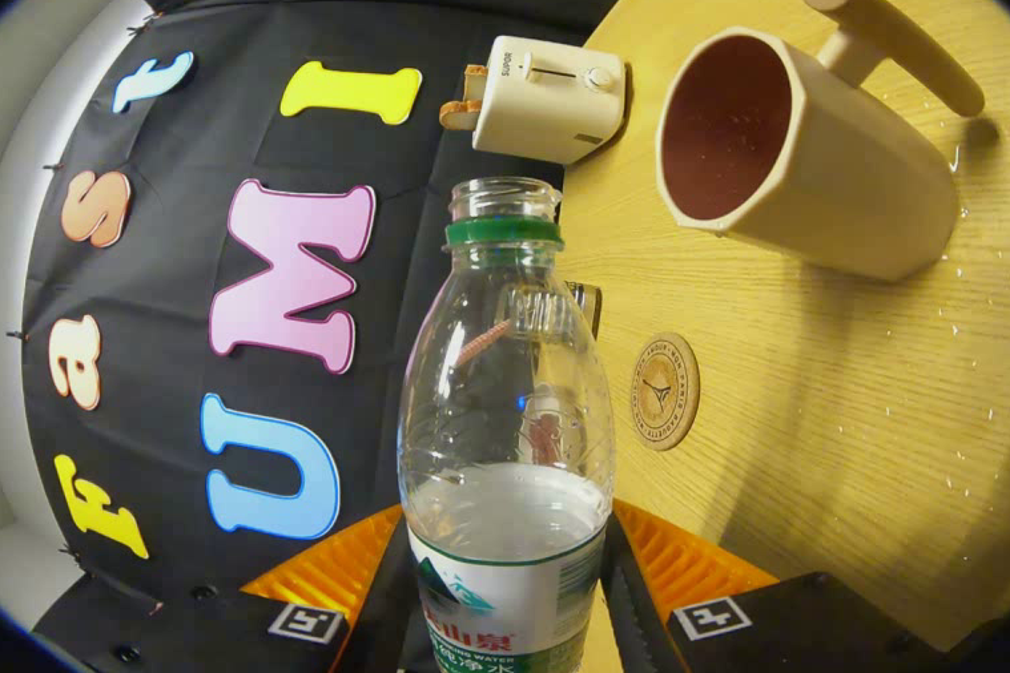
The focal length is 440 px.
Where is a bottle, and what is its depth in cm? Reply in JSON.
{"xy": [506, 435], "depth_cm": 10.0}
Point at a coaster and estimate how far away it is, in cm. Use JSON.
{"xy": [666, 369], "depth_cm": 30.0}
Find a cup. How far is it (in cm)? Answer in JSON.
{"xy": [801, 173], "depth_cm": 8.8}
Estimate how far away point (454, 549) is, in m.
0.098
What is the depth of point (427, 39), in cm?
75.6
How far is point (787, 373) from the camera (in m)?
0.186
